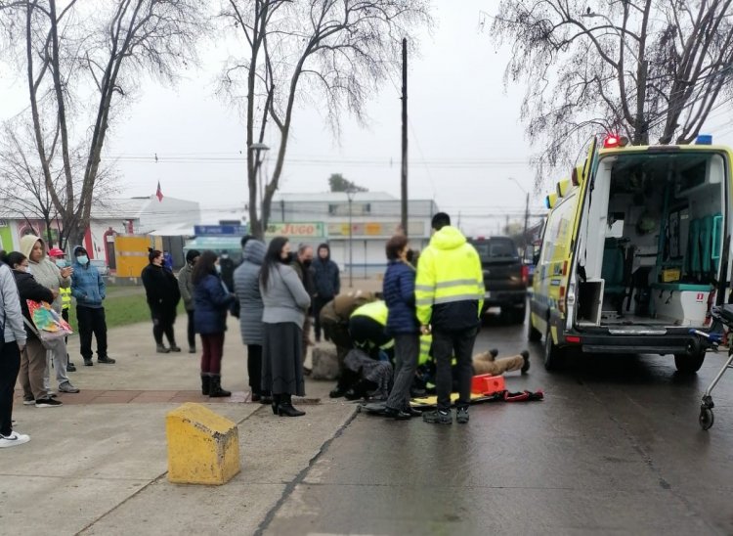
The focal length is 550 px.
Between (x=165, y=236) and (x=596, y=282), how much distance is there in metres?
7.78

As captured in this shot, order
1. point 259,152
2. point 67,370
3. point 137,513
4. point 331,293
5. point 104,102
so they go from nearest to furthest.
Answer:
point 137,513 < point 67,370 < point 331,293 < point 104,102 < point 259,152

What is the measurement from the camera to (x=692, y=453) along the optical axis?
433cm

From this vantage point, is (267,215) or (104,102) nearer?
(104,102)

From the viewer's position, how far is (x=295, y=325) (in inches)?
214

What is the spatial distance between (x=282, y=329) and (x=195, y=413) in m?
1.52

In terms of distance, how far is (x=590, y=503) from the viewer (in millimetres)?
3461

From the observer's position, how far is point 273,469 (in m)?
4.11

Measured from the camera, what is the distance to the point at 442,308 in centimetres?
500

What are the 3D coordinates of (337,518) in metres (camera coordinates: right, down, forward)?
(-0.17, 1.50, 3.31)

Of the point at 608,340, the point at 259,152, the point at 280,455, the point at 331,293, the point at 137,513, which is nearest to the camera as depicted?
the point at 137,513

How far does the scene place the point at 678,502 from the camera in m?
3.46

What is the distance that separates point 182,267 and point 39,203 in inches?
200

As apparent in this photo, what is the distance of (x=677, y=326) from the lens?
21.8 ft

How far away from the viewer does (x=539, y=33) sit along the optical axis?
1444 centimetres

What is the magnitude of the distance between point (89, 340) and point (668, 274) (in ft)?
28.1

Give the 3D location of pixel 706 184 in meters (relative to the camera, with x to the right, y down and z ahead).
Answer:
(4.17, -1.03, 6.79)

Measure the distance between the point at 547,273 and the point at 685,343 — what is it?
91.3 inches

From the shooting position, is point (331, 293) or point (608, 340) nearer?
point (608, 340)

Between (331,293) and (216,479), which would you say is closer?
(216,479)

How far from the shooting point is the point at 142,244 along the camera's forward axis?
1088 centimetres

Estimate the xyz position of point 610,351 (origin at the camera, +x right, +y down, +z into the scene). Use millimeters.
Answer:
(2840, 973, 6434)

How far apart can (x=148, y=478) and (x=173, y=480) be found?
257 mm
